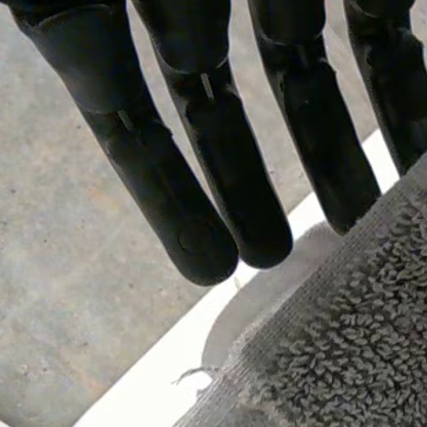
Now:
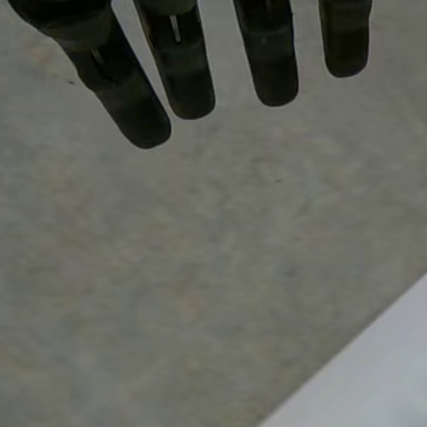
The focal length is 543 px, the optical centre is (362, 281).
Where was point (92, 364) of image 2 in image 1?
[25, 260]
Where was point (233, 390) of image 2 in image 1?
[162, 281]
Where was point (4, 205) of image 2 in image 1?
out of view
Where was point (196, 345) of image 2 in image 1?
[123, 240]
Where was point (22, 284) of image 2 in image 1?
out of view
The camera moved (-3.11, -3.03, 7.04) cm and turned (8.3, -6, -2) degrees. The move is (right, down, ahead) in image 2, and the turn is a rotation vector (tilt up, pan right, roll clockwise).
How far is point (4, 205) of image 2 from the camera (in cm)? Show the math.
Same point in image 1: out of view, so can't triangulate
Estimated depth ~ 50.0 cm
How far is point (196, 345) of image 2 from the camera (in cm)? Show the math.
Same point in image 1: (123, 240)
Lens distortion: small
With the camera's turn undone = (123, 240) rotated by (-8.3, 6, 2) degrees = (189, 312)
Shift in y = 312 - 345 = -33 px
Pixels from centre = 312 - 281 = 31 px
Depth = (focal length * move down - pixels from centre * move ahead) / shift = (543 * (-3.03) - 31 * 7.04) / (-33) = (-1645.29 - 218.24) / (-33) = -1863.53 / (-33) = 56.5 cm
